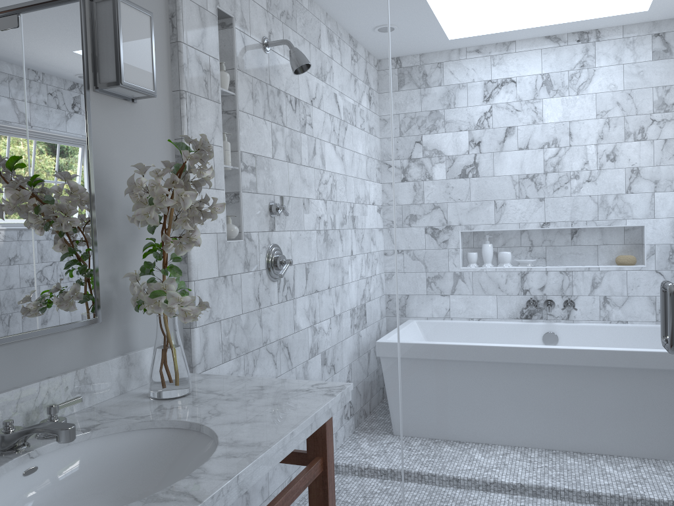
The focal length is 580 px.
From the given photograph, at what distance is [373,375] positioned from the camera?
5.52 m

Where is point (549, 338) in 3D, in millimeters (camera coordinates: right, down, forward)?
(1898, 766, 5202)

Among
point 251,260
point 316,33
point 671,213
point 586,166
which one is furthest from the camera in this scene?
point 316,33

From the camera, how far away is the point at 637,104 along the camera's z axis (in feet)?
18.9

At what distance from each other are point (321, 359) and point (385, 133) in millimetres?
2895

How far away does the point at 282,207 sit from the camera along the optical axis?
521 cm

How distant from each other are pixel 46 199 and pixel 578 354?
4.04 m

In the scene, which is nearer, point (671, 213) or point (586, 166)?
point (671, 213)

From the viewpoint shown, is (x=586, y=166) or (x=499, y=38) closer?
(x=586, y=166)

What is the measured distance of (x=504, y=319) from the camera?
5.45 metres

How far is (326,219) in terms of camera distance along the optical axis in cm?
557

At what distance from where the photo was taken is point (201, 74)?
5.58m

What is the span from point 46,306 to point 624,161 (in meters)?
5.52

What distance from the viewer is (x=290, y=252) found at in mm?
5172

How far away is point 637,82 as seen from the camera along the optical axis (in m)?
5.82

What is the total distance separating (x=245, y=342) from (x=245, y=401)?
3.13 metres

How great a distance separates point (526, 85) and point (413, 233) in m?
1.98

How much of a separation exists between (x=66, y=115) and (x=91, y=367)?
671 millimetres

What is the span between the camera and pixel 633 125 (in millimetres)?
5695

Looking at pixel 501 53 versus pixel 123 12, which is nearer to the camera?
pixel 123 12

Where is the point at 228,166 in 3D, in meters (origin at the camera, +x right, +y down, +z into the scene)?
(-0.99, -0.79, 5.32)

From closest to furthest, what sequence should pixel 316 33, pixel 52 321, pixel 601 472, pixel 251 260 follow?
pixel 52 321, pixel 601 472, pixel 251 260, pixel 316 33

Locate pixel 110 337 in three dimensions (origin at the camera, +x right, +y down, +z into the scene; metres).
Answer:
(-0.65, 0.24, 1.69)
